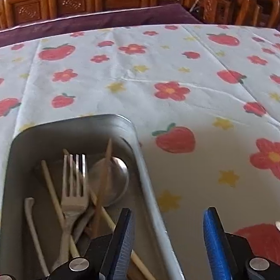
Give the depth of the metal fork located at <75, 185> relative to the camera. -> 9.3in
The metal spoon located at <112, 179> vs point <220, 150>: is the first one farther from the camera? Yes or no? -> no
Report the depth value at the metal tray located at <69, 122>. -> 10.0in
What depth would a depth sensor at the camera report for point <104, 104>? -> 14.3in
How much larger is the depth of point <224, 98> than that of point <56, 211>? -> 5.5in
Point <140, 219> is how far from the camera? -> 9.1in
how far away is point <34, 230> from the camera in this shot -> 8.3in
